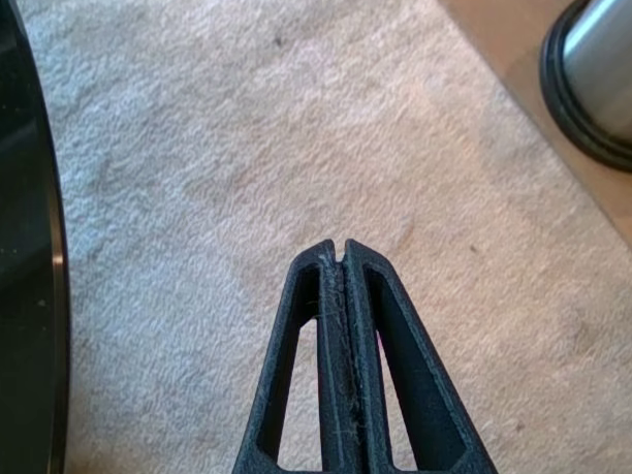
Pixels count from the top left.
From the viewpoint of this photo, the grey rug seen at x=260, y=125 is 767 mm away.
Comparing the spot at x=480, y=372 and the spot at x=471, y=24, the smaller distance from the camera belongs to the spot at x=480, y=372.
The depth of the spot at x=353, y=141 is 770 mm.
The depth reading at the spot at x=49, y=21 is 788 mm.
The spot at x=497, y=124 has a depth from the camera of 789 mm.
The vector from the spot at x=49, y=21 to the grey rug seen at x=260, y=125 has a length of 277 mm.
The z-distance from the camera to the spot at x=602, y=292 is 741 mm.
